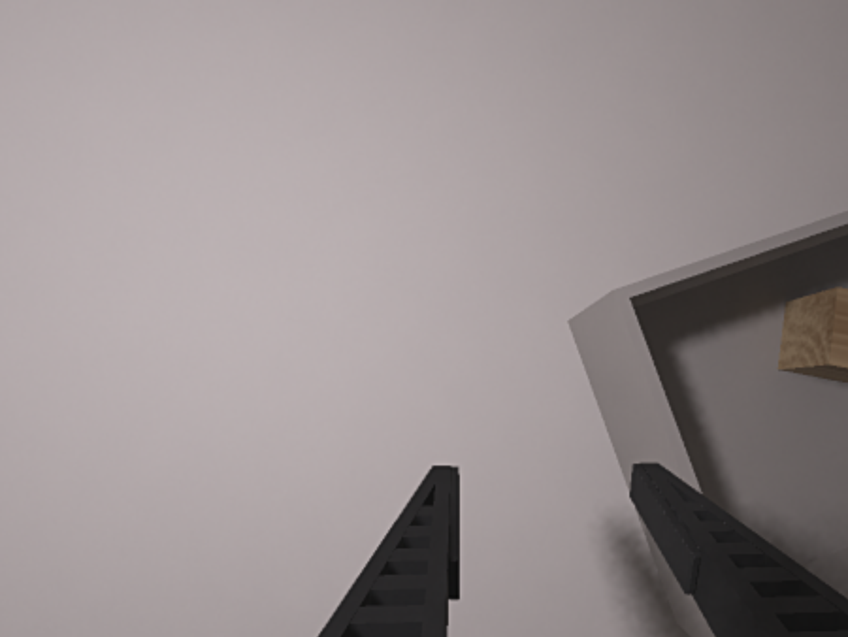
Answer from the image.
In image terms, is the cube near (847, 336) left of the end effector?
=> No.
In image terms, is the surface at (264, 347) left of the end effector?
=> Yes.
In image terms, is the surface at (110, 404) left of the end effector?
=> Yes.
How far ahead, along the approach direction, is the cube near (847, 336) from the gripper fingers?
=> Roughly 10.7 cm ahead of the tips.
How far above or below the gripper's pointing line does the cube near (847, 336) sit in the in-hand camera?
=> 0.6 cm up.
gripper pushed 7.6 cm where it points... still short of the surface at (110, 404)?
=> Yes.
